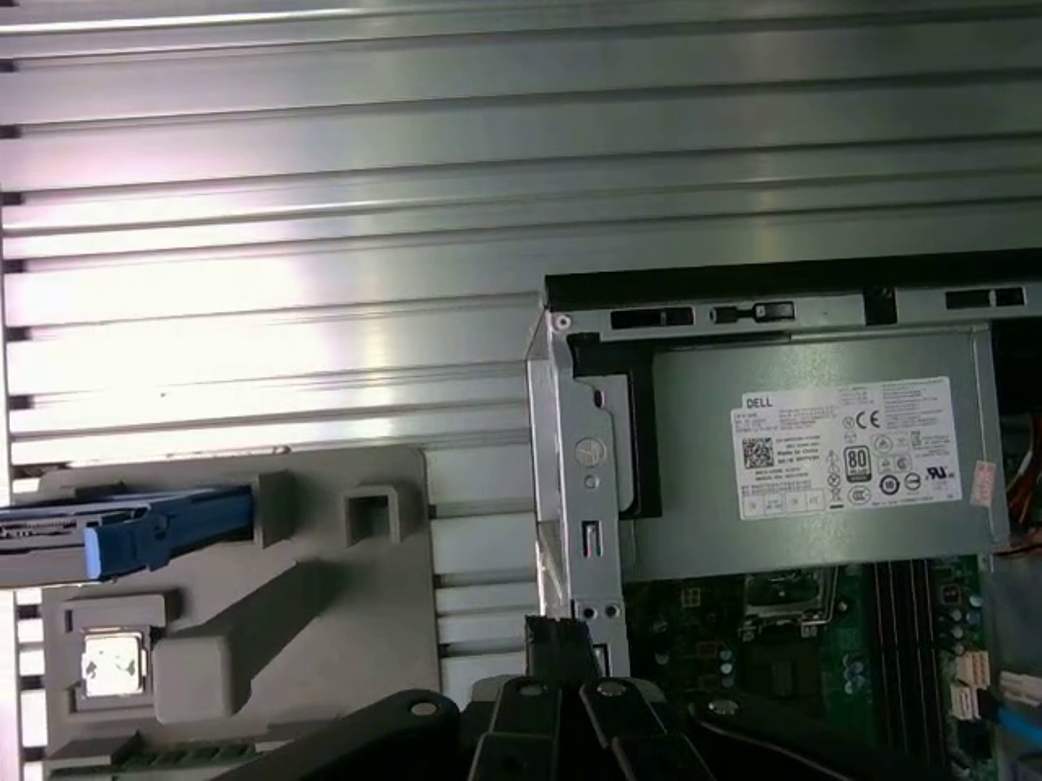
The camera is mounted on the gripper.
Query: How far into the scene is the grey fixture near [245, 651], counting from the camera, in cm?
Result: 24.0 cm
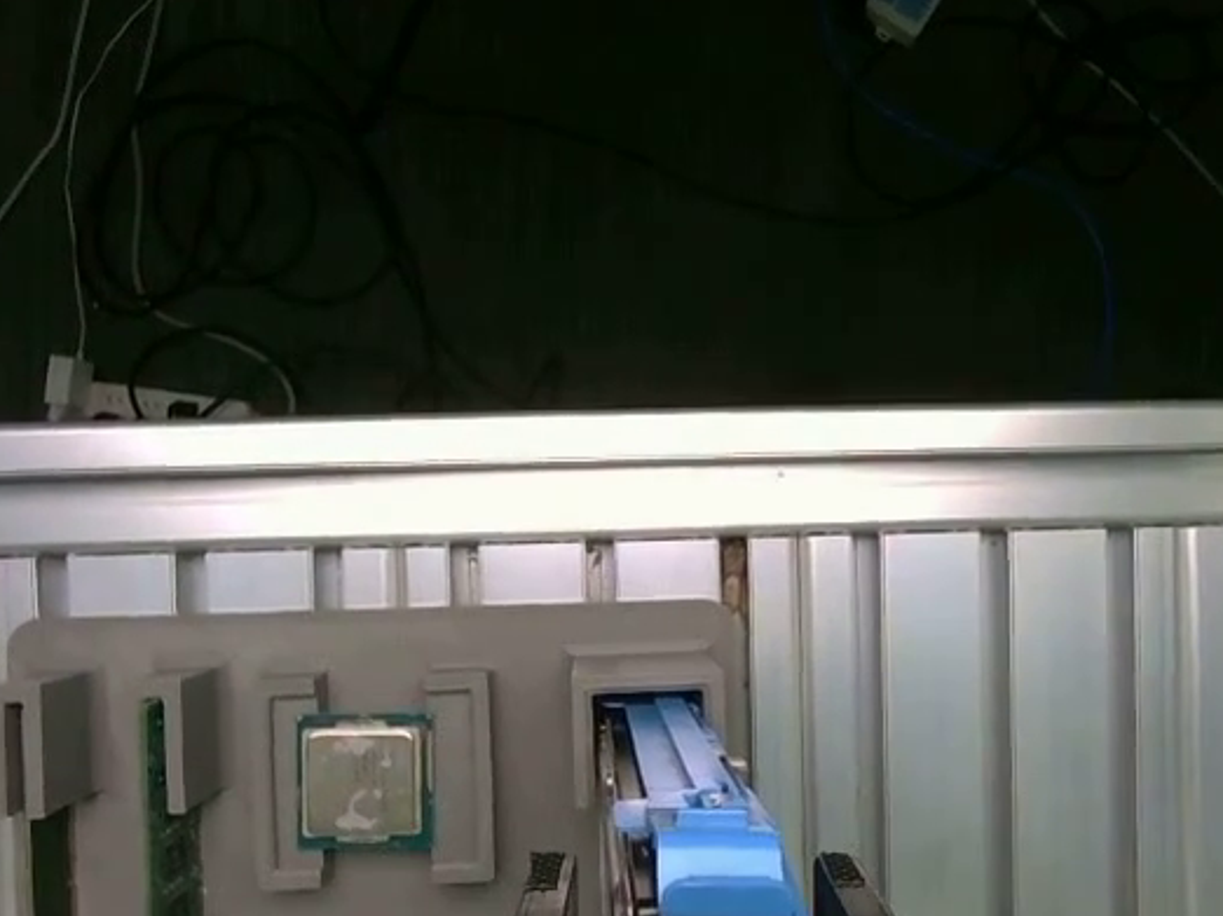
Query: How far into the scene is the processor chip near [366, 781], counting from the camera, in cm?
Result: 25.2 cm
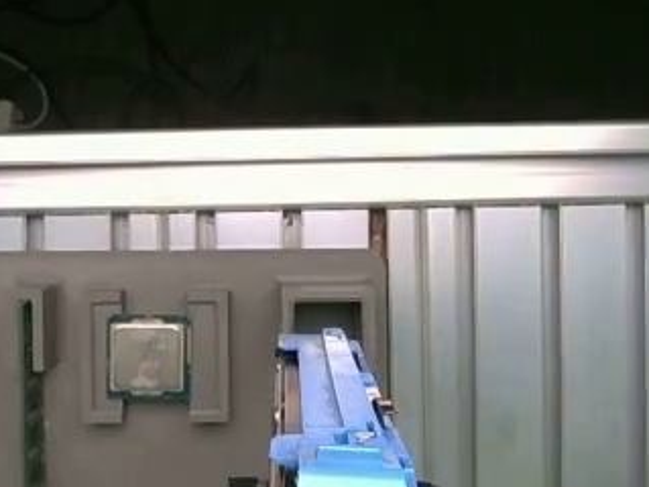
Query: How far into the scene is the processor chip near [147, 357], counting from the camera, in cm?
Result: 35.4 cm
